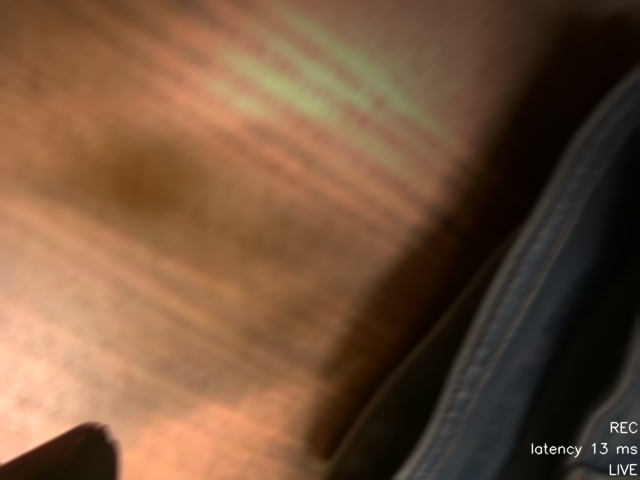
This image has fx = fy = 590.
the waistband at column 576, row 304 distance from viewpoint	150mm
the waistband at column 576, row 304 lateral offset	right: 47mm
